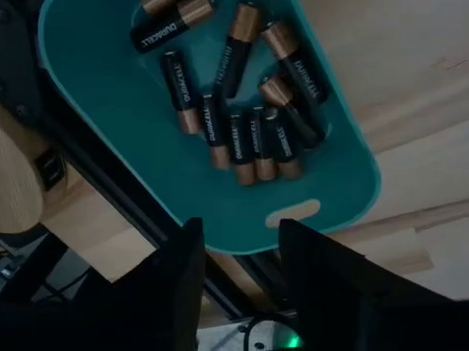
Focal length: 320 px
- the teal tray at (107, 77) forward separation from the gripper tips along the approach axis: 7.1 cm
- range to the slim dark battery at (184, 96) from gripper tips: 10.3 cm
- lateral move to align with the teal tray at (107, 77): left: 6.3 cm
